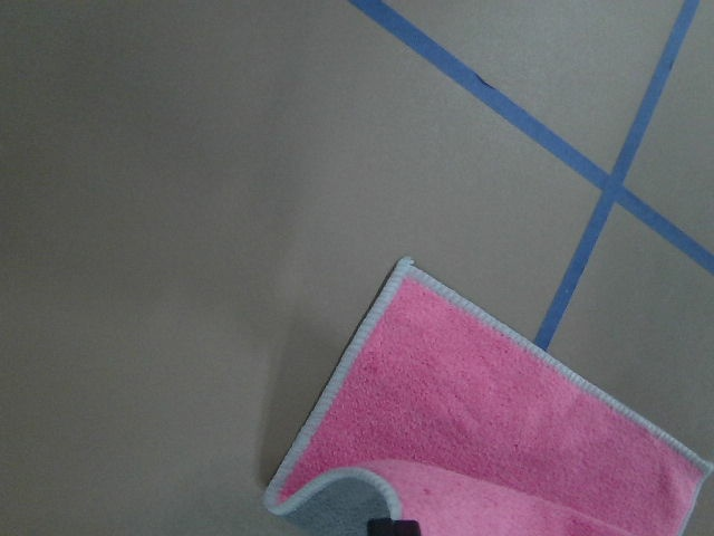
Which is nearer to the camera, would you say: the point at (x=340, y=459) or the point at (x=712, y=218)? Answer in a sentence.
The point at (x=340, y=459) is closest.

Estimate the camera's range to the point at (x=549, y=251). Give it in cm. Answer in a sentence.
It's roughly 28 centimetres from the lens.

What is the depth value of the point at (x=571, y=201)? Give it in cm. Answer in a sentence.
That's 28 centimetres.

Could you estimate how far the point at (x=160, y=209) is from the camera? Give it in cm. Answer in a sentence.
The camera is 22 centimetres from the point at (x=160, y=209).

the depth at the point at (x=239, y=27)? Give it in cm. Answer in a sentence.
It's about 23 centimetres away.

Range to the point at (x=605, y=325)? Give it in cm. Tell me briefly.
Somewhere near 29 centimetres.

